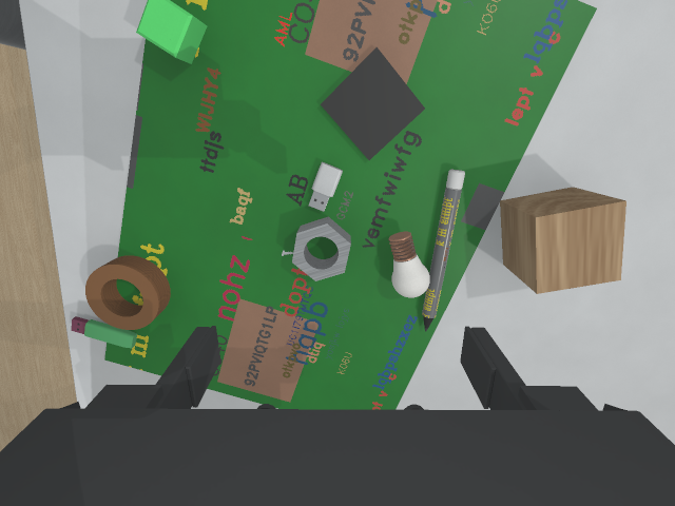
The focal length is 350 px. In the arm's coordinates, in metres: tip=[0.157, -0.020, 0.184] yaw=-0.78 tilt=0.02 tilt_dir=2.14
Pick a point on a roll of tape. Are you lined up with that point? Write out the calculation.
Roll of tape: pixel (116, 304)
Going straight down, the gripper lands at: (343, 250)
Error right in the image: about -0.179 m
Error up in the image: about -0.049 m
Image right, in the arm's axes = (cos(yaw), sin(yaw)) = (cos(-0.78), sin(-0.78)) = (0.711, -0.703)
Image up, in the arm's axes = (-sin(yaw), cos(yaw)) = (0.703, 0.711)
Move = error right * image right + error up * image up = -0.179 * (0.711, -0.703) + (-0.049) * (0.703, 0.711) = (-0.162, 0.091) m
New position = tip + move = (0.157, -0.020) + (-0.162, 0.091) = (-0.005, 0.071) m
Length of the move = sqrt((-0.162)^2 + 0.091^2) = 0.186 m
Lined up (within 0.02 m)? 0.186 >= 0.02, so no
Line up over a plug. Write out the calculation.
Plug: pixel (324, 186)
Going straight down, the gripper lands at: (343, 250)
Error right in the image: about -0.013 m
Error up in the image: about 0.043 m
Image right, in the arm's axes = (cos(yaw), sin(yaw)) = (cos(-0.78), sin(-0.78)) = (0.711, -0.703)
Image up, in the arm's axes = (-sin(yaw), cos(yaw)) = (0.703, 0.711)
Move = error right * image right + error up * image up = -0.013 * (0.711, -0.703) + 0.043 * (0.703, 0.711) = (0.021, 0.040) m
New position = tip + move = (0.157, -0.020) + (0.021, 0.040) = (0.178, 0.020) m
Length of the move = sqrt(0.021^2 + 0.040^2) = 0.045 m
Lined up already (within 0.02 m)? 0.045 >= 0.02, so no
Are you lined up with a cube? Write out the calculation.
Cube: pixel (563, 238)
Going straight down, the gripper lands at: (343, 250)
Error right in the image: about 0.133 m
Error up in the image: about 0.018 m
Image right, in the arm's axes = (cos(yaw), sin(yaw)) = (cos(-0.78), sin(-0.78)) = (0.711, -0.703)
Image up, in the arm's axes = (-sin(yaw), cos(yaw)) = (0.703, 0.711)
Move = error right * image right + error up * image up = 0.133 * (0.711, -0.703) + 0.018 * (0.703, 0.711) = (0.107, -0.081) m
New position = tip + move = (0.157, -0.020) + (0.107, -0.081) = (0.264, -0.101) m
Length of the move = sqrt(0.107^2 + (-0.081)^2) = 0.134 m
Lined up (within 0.02 m)? 0.134 >= 0.02, so no
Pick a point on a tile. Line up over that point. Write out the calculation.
Tile: pixel (372, 104)
Going straight down, the gripper lands at: (343, 250)
Error right in the image: about 0.020 m
Error up in the image: about 0.095 m
Image right, in the arm's axes = (cos(yaw), sin(yaw)) = (cos(-0.78), sin(-0.78)) = (0.711, -0.703)
Image up, in the arm's axes = (-sin(yaw), cos(yaw)) = (0.703, 0.711)
Move = error right * image right + error up * image up = 0.020 * (0.711, -0.703) + 0.095 * (0.703, 0.711) = (0.081, 0.053) m
New position = tip + move = (0.157, -0.020) + (0.081, 0.053) = (0.238, 0.033) m
Length of the move = sqrt(0.081^2 + 0.053^2) = 0.097 m
Lined up already (within 0.02 m)? 0.097 >= 0.02, so no
